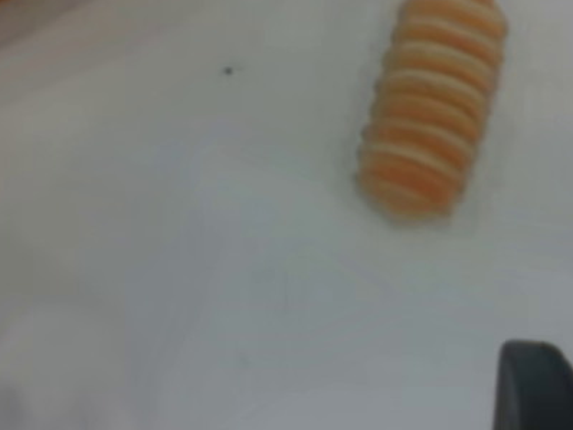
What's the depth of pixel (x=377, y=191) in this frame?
about 456 mm

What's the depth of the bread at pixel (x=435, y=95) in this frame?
about 459 mm

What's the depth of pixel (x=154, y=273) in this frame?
about 480 mm

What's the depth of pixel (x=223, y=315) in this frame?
about 467 mm

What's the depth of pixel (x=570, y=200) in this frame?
about 471 mm

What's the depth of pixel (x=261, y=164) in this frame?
about 499 mm

